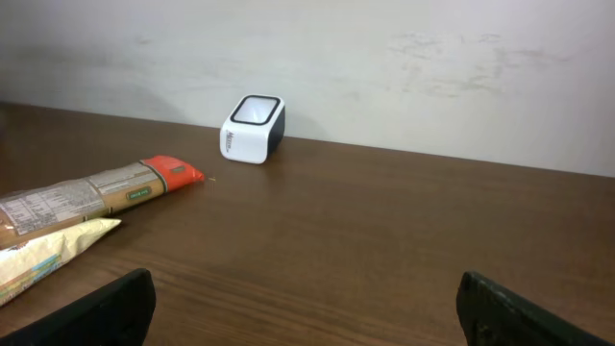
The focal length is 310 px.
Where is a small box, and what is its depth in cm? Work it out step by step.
Location: (255, 124)
Endpoints: (223, 123), (283, 133)
Size in the image = √((283 − 223)² + (133 − 123)²) = 61 px
Actual size ≈ 11.2 cm
Depth = focal length × actual size ÷ size in the image = 310 × 11.2 ÷ 61 = 56.9 cm
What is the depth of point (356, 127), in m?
0.610
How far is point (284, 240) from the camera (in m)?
0.373
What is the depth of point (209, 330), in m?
0.268
